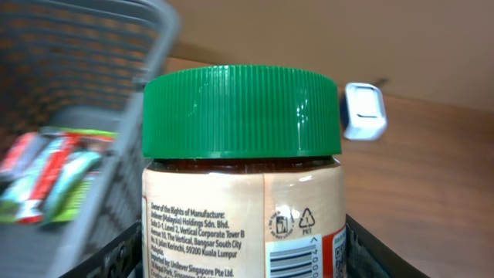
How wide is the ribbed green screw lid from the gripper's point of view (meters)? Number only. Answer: 0.023
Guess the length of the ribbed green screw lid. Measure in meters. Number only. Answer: 0.060
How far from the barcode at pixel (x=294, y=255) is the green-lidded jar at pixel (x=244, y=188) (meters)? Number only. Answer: 0.021
